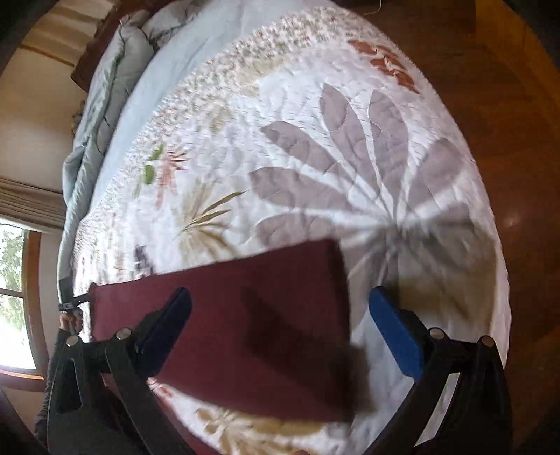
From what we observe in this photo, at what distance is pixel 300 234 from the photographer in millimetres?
140

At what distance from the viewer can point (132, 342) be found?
0.199 ft

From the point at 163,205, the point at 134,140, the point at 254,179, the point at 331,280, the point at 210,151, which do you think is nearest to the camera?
the point at 331,280

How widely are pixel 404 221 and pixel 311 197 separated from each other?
0.062 metres

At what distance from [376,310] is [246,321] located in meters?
0.092

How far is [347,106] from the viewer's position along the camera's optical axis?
135mm

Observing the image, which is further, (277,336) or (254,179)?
(254,179)

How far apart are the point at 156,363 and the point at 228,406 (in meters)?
0.128

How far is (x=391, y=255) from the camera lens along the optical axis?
109 millimetres

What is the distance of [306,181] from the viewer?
14.3cm

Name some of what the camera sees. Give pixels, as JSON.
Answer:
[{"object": "grey-blue duvet", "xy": [105, 105]}, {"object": "wooden floor", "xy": [507, 105]}, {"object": "window", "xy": [11, 297]}]

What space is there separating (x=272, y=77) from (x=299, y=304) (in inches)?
8.25

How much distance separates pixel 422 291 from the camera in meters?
0.097

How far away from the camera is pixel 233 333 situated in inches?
5.95

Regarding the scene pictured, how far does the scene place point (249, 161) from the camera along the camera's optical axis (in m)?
0.173

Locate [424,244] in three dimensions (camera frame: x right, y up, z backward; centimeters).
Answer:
(7.9, -0.8, -10.1)

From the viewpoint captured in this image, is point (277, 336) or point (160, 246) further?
point (160, 246)

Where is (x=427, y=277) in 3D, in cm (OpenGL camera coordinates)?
(8.0, -2.6, -9.7)
